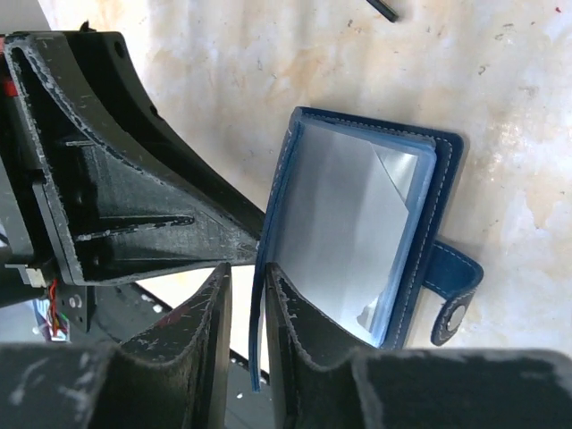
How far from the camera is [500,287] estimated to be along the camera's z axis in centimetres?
15.5

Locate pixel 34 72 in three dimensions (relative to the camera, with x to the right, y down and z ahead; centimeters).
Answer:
(-8.7, -4.9, 12.7)

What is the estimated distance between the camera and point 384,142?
15.3cm

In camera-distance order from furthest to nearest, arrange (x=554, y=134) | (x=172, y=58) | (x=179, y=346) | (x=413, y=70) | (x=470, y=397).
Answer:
(x=172, y=58) → (x=413, y=70) → (x=554, y=134) → (x=179, y=346) → (x=470, y=397)

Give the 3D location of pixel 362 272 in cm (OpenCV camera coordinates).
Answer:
(3.1, 2.4, 16.1)

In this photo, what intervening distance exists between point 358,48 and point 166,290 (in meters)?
0.215

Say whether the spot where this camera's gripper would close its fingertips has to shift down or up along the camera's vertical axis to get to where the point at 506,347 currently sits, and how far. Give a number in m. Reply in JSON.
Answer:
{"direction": "down", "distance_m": 0.031}

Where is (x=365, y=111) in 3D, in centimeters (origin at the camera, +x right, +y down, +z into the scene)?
(3.5, -4.6, 17.7)

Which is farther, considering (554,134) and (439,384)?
(554,134)

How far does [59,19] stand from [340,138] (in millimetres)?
314

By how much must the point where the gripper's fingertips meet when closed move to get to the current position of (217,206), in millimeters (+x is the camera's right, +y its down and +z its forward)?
(-15, -25, 14)

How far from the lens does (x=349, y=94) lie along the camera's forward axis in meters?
0.180

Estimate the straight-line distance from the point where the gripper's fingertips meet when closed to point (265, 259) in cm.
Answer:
0.8

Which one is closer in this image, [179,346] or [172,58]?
[179,346]

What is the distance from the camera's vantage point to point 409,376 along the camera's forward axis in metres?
0.033

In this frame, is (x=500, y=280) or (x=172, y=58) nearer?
(x=500, y=280)

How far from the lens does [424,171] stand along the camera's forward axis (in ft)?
0.471

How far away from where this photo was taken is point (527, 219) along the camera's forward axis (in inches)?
5.77

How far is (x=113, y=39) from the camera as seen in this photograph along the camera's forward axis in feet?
0.562

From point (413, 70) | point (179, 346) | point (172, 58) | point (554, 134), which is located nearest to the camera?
point (179, 346)

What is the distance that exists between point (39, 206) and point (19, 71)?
0.165 ft

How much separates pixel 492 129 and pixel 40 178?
174 millimetres

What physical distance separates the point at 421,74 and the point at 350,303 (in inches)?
3.87

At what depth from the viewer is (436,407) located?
0.103 feet

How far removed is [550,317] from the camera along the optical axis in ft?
0.481

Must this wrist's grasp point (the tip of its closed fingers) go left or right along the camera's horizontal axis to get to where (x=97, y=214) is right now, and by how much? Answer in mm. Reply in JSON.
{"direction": "left", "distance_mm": 66}

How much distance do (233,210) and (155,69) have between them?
0.460ft
